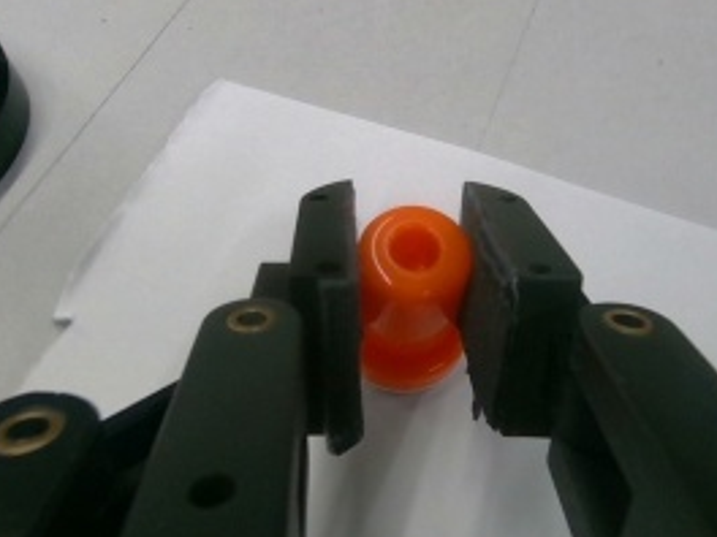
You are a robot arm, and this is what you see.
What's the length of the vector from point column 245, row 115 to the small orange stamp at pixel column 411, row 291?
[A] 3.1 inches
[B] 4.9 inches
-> A
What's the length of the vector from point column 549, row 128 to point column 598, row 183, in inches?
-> 0.7 inches
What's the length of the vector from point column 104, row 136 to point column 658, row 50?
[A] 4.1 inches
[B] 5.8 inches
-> B
